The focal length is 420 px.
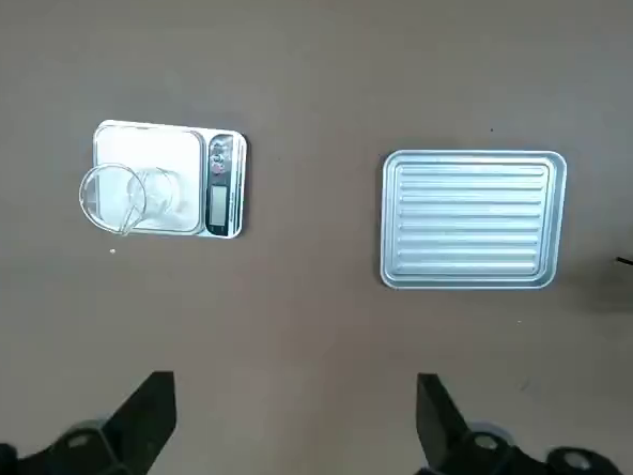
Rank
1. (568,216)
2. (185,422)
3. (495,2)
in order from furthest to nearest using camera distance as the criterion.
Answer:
(185,422) > (568,216) > (495,2)

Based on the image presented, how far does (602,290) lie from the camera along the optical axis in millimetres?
613

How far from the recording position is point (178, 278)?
615 millimetres

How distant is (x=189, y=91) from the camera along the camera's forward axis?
1.875ft

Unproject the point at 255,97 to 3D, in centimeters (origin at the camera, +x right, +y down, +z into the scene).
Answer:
(-8.4, -19.1, 57.3)

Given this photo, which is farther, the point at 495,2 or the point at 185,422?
the point at 185,422

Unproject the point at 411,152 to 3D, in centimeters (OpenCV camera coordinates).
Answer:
(13.0, -11.7, 57.2)

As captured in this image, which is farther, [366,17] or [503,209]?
[503,209]

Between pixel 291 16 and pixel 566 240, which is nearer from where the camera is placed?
pixel 291 16

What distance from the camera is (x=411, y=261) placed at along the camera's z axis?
606mm

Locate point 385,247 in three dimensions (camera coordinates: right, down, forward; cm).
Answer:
(9.9, 1.5, 59.7)

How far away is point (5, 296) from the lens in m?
0.62

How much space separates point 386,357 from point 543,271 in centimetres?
26.6

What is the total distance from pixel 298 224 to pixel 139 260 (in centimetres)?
24.1

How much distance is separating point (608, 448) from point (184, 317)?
2.327 ft

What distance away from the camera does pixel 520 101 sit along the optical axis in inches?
22.41

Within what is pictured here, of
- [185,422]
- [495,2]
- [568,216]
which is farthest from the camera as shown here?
[185,422]

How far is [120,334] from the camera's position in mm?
629

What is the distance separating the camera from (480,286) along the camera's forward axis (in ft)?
1.98

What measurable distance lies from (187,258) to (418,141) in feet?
1.22

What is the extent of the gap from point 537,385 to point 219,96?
25.38 inches

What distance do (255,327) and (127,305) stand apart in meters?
0.19

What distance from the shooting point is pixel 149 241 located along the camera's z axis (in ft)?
1.99
